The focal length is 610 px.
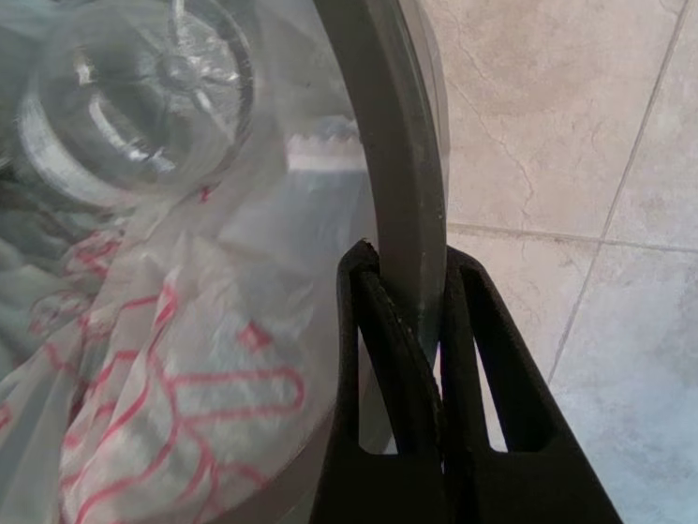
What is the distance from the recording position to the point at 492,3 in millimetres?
365

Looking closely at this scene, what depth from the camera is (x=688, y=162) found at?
416 mm

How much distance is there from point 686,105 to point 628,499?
15.94 inches

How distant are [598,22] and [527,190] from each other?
115 mm

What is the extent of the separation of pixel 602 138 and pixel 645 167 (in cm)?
4.2

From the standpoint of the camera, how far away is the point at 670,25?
36.9 cm

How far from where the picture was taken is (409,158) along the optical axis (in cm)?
11.4

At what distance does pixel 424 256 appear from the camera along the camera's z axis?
0.122 metres

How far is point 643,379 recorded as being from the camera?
1.694 ft

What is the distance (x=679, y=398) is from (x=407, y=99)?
1.753 ft

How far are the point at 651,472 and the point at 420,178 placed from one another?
0.589 meters

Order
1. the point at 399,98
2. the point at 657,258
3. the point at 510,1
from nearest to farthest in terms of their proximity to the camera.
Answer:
the point at 399,98
the point at 510,1
the point at 657,258

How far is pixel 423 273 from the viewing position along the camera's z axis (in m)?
0.123

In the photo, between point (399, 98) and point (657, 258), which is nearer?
point (399, 98)

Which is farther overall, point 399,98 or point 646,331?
point 646,331

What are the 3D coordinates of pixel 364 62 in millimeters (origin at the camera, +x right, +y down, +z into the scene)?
(3, -36, 110)

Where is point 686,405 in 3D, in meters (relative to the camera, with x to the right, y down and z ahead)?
(0.311, 0.132, 0.536)

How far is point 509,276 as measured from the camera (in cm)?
46.1

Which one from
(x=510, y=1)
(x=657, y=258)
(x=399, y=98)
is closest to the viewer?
(x=399, y=98)

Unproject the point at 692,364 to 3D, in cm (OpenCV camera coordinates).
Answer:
(30.2, 8.9, 51.2)

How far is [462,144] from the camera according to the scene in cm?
41.0

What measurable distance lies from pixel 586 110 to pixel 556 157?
0.118 ft
